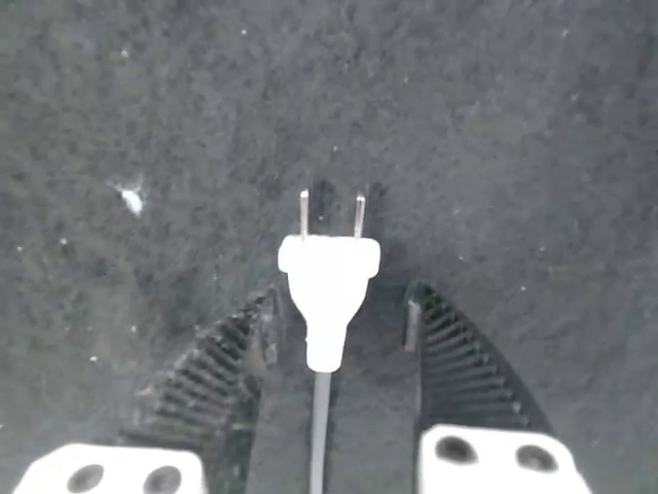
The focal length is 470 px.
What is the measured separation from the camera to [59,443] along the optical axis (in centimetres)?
14.5

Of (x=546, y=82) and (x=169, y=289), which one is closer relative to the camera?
(x=546, y=82)

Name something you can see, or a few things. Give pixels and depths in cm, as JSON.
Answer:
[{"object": "white two-prong plug", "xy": [329, 279], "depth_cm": 10.7}]

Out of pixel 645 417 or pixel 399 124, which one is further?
pixel 645 417

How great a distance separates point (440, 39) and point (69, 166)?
8.8 centimetres

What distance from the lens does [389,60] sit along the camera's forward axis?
0.329 feet

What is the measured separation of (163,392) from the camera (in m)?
0.088

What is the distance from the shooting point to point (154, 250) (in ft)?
0.388

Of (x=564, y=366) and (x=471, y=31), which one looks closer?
(x=471, y=31)

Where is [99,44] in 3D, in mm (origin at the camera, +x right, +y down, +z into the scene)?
(-47, -41, 98)

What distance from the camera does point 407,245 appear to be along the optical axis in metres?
0.119

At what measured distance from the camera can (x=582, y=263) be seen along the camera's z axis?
12.2 cm

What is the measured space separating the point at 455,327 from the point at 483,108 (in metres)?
0.049

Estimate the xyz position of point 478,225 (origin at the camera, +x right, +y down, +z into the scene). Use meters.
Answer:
(0.039, -0.003, 0.117)

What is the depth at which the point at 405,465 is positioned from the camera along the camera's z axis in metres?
0.150

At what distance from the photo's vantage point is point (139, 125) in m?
0.105

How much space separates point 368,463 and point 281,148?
0.104 metres

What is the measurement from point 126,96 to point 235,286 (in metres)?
0.052
